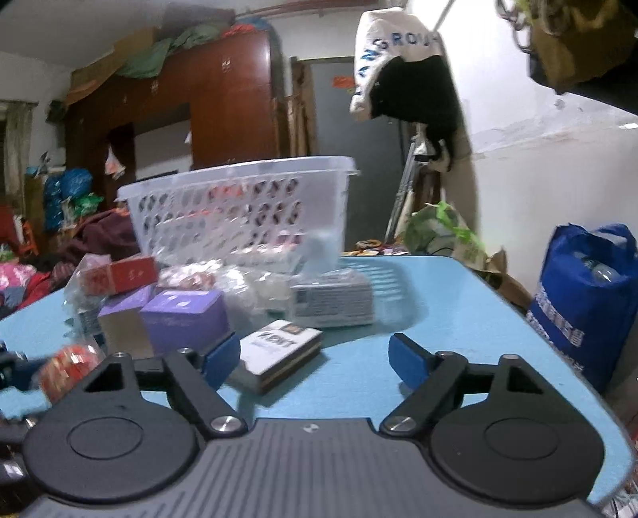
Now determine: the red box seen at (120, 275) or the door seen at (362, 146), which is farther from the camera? The door.
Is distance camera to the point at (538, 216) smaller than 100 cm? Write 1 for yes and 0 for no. 1
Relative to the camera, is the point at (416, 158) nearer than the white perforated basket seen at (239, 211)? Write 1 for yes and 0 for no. 0
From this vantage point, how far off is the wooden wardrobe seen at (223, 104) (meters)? 2.187 m.
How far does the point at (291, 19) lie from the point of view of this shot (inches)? 92.0 in.
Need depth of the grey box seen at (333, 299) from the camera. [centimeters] 21.7 cm.
